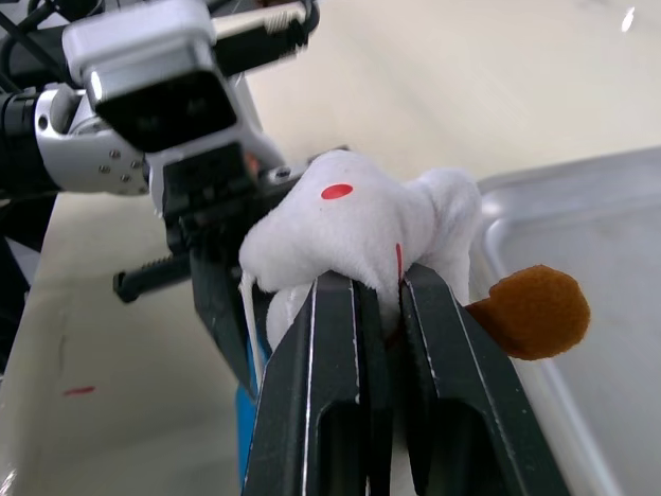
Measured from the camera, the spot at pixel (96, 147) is 22.2 cm away.
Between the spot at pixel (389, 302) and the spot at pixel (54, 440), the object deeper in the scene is the spot at pixel (54, 440).
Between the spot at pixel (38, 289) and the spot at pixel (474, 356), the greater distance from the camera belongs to the spot at pixel (38, 289).
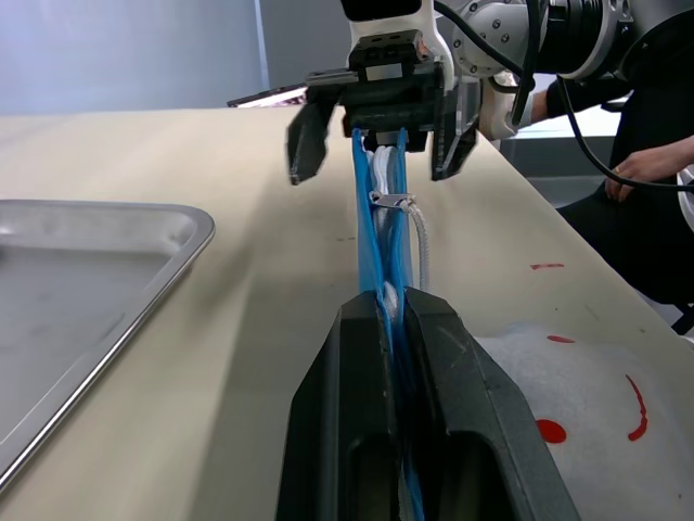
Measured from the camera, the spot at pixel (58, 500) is 14.2 cm away.
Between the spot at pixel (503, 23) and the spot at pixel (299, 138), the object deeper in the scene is the spot at pixel (503, 23).
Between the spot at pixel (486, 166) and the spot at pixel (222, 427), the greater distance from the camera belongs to the spot at pixel (486, 166).
